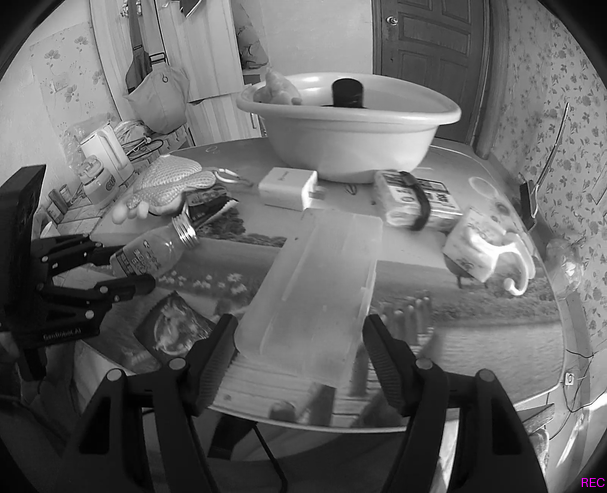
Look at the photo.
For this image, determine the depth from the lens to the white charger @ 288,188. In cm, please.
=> ~20cm
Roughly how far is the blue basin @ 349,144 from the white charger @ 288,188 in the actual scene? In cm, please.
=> ~6cm
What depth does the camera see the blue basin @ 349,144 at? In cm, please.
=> ~17cm
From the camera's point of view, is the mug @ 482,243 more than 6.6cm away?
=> yes
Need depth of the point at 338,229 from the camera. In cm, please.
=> ~15cm
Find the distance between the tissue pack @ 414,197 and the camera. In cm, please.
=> ~17cm
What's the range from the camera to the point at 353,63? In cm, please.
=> ~110cm
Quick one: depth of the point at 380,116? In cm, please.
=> ~13cm
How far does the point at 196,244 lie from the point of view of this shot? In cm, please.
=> ~20cm
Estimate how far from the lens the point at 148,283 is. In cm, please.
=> ~16cm
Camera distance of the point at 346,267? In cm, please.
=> ~13cm
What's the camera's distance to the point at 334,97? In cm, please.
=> ~14cm
